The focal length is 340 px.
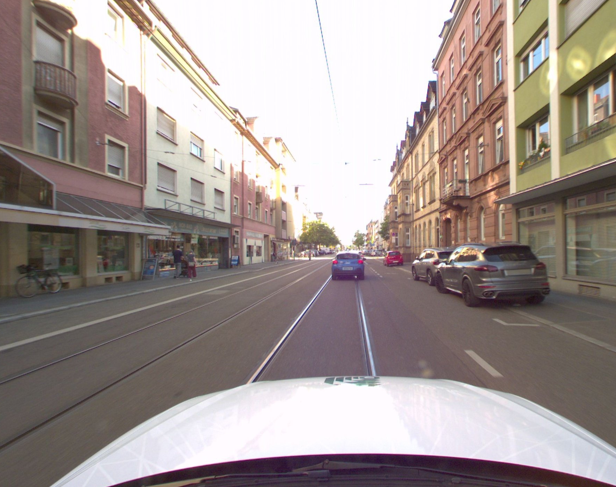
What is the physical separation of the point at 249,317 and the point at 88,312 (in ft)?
15.8

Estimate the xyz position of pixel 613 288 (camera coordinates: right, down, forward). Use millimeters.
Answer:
(8051, 1156, 7966)

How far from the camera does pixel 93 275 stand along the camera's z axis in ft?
51.1

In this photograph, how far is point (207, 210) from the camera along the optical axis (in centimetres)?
2687

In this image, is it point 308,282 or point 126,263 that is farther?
point 126,263

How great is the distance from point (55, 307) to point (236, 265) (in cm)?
2307

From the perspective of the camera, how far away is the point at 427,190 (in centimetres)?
2948

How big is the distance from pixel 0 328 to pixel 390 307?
8677mm

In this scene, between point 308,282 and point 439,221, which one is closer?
point 308,282

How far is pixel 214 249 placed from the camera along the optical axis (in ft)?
104

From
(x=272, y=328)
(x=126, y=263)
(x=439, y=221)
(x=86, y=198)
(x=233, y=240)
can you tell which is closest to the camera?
(x=272, y=328)

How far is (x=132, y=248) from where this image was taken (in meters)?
18.3

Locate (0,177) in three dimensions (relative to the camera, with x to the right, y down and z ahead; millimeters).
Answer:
(-9472, -2003, 11830)

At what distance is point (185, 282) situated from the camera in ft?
57.9

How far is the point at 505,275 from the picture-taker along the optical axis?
778cm

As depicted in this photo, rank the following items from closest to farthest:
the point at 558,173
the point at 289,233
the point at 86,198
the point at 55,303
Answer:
the point at 558,173 < the point at 55,303 < the point at 86,198 < the point at 289,233

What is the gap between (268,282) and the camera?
662 inches

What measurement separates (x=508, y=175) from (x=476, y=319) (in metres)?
9.80

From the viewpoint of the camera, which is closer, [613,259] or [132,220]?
[613,259]

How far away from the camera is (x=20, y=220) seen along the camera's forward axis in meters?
10.8

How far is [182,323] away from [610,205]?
437 inches

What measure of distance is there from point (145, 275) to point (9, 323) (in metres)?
10.0

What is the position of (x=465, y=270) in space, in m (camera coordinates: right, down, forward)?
(4.32, 0.72, 8.78)
